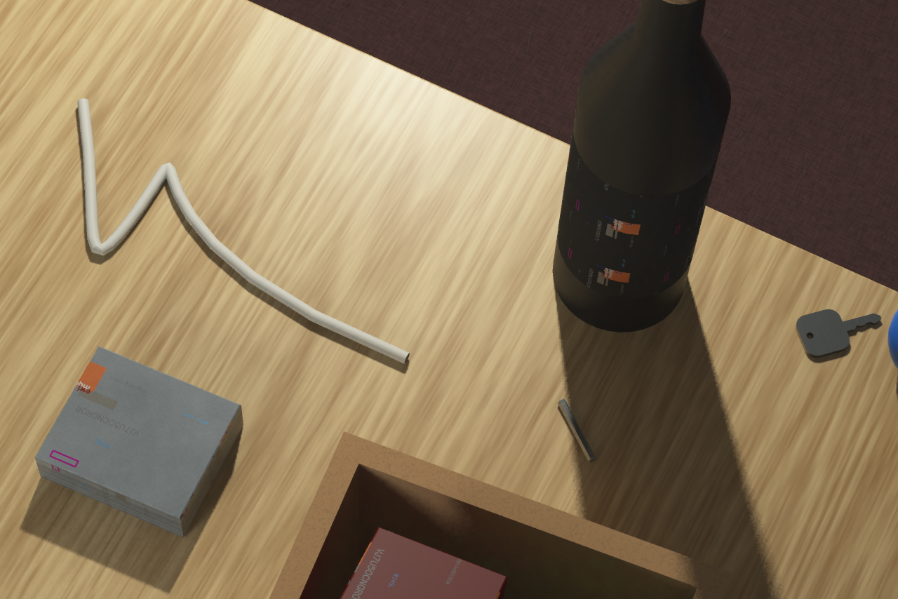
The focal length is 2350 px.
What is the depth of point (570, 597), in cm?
119.0
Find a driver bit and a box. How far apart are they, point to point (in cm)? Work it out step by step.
Driver bit: pixel (577, 431), depth ~ 128.3 cm
Box: pixel (140, 441), depth ~ 124.7 cm
Offset across the image ~ 23.4 cm
Depth offset = 128.3 - 124.7 = 3.6 cm
Straight-line distance = sqrt(offset across the image**2 + depth offset**2) = sqrt(23.4**2 + 3.6**2) = 23.7 cm
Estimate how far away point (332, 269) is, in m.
1.330
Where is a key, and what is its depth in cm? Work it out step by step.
Position in the image: (828, 331)
Edges: (800, 339), (880, 318)
Size in pixels = sqrt((880 - 800)**2 + (339 - 318)**2) = 83 px
Actual size ~ 4.9 cm
Distance from the camera = focal length * actual size / size in pixels = 2350 * 4.9 / 83 = 138.7 cm
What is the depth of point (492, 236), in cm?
134.4
